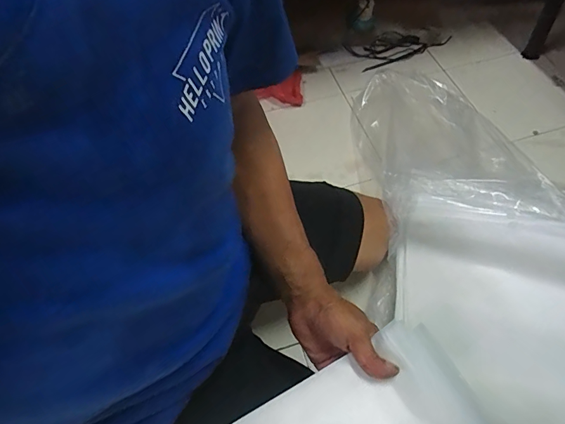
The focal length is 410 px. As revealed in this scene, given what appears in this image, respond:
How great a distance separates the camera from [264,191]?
1.472ft

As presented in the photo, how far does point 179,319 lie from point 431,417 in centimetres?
25.5

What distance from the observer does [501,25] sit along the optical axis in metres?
1.143

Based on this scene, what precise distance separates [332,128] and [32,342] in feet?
2.912

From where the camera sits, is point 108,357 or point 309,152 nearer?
point 108,357

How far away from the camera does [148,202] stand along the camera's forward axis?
23.1 cm

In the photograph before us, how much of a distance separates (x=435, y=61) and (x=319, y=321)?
0.957m

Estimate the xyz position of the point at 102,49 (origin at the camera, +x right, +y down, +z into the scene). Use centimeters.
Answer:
(-7.4, -6.7, 17.7)

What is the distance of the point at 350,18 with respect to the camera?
111.5 centimetres

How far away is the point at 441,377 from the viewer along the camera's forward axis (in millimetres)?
392

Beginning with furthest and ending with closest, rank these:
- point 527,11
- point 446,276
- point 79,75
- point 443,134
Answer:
1. point 527,11
2. point 443,134
3. point 446,276
4. point 79,75

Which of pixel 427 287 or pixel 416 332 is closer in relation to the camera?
pixel 416 332

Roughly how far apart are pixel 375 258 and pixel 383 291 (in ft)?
0.199

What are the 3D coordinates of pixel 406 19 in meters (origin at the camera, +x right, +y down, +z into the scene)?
(0.343, -0.528, 1.113)

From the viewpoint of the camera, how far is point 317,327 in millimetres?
426

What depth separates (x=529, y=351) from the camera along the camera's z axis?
619 millimetres

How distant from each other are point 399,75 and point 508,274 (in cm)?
56.2

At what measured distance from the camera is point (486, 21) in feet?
3.959

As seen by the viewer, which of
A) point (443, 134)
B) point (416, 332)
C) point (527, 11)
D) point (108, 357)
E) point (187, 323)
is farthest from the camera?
point (527, 11)

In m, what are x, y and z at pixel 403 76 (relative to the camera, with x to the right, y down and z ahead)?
(0.303, -0.338, 1.010)

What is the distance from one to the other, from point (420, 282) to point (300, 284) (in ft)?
1.177

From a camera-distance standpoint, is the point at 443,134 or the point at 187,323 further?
the point at 443,134

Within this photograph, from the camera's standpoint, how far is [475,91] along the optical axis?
1.178m
